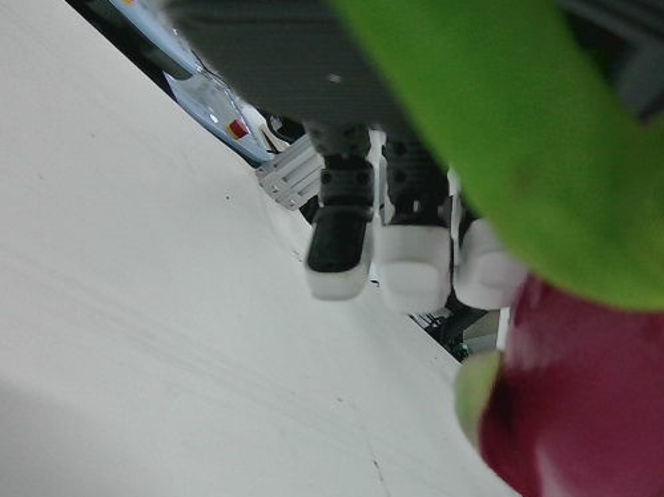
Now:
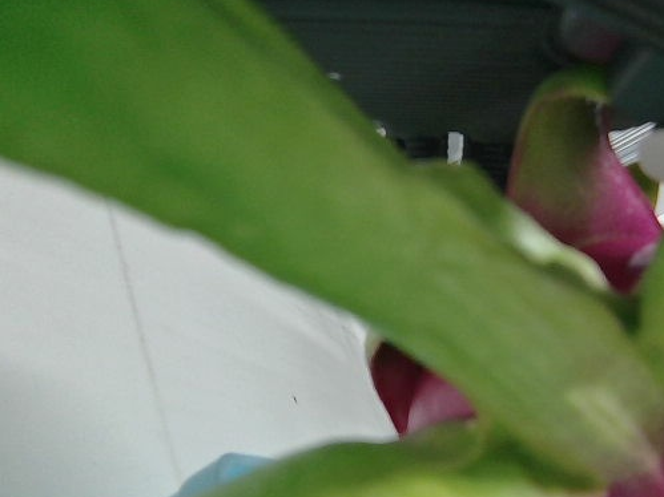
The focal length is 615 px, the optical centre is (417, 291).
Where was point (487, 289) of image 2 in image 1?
out of view
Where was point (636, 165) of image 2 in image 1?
out of view
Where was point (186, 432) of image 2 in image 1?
out of view
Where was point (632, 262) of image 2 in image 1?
out of view
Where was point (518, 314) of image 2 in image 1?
out of view
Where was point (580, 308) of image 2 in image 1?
out of view
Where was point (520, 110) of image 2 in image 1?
out of view
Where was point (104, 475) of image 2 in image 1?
out of view
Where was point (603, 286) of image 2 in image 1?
out of view
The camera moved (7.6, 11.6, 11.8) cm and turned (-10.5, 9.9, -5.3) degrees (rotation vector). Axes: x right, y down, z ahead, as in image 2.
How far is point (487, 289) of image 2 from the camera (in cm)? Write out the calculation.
Match in image 1: out of view, so can't triangulate
Estimated depth ≈ 6.9 cm
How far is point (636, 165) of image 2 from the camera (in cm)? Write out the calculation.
Match in image 1: out of view, so can't triangulate
Estimated depth ≈ 11.6 cm
